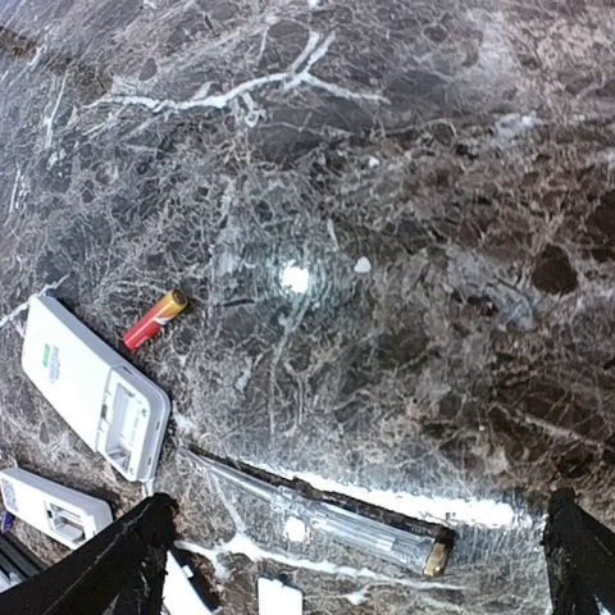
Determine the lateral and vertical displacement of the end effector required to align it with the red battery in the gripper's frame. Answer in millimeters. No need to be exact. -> left by 86, then up by 6
